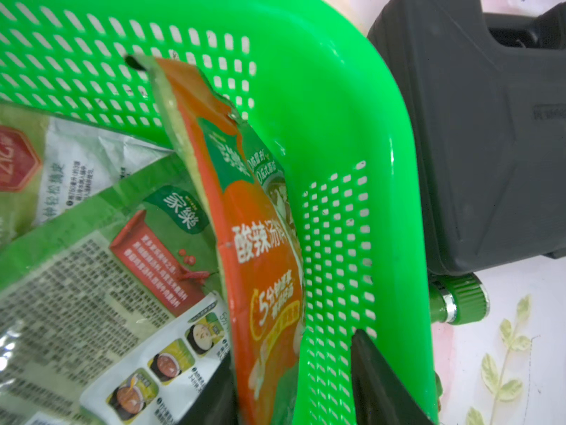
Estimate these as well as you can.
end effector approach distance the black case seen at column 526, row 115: 11.6 cm.
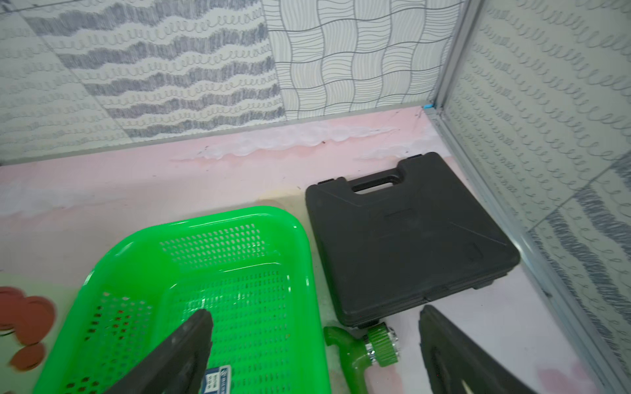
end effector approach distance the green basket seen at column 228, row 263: 19.4 cm.
